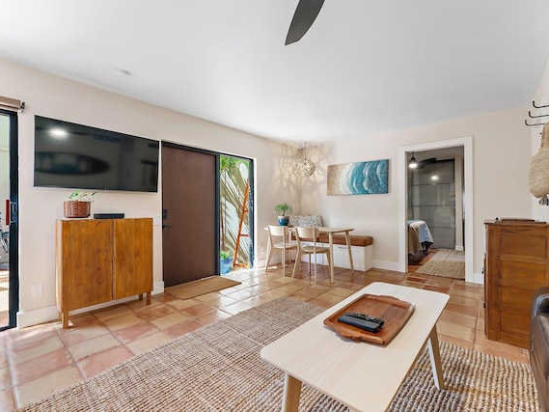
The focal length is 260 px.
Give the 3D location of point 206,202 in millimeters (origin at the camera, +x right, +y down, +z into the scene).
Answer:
(-1053, -62, 4067)

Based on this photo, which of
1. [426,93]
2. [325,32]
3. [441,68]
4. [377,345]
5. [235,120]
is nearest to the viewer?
[377,345]

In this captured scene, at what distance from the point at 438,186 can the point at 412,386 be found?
6538mm

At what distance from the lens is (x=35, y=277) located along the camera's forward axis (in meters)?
2.44

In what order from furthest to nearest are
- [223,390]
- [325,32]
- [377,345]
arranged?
[325,32] > [223,390] > [377,345]

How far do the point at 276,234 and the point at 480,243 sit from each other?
2.87 meters

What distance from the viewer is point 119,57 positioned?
224 centimetres

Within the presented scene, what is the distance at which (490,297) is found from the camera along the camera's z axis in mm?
2021

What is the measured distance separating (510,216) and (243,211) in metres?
3.91

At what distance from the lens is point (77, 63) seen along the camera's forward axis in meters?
2.32

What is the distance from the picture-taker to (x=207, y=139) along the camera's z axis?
12.7 ft

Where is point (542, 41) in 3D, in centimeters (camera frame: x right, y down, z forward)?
(210, -128, 197)

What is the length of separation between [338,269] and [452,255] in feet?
10.5

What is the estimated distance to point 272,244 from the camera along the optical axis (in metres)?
4.27

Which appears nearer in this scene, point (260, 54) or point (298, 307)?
point (260, 54)

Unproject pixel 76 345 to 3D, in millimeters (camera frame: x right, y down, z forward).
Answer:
(-1535, 1087, 2039)

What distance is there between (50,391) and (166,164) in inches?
102

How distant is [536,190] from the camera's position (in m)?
2.03

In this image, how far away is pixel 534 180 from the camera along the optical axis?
6.69 ft

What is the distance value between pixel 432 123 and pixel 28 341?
17.3ft

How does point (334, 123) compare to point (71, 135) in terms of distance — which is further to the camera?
point (334, 123)

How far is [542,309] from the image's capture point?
1.35m

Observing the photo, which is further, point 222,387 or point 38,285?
point 38,285
